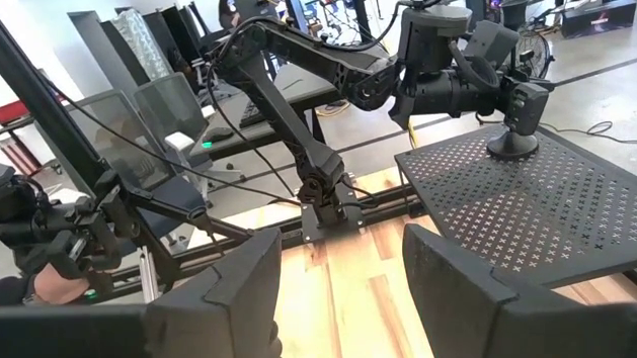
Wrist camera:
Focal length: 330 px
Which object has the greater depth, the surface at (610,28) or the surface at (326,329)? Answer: The surface at (610,28) lies farther out.
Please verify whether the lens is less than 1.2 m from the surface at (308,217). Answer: yes
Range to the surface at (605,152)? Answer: It's roughly 1.88 m from the lens.
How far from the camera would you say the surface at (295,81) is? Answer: Close to 1.25 m.
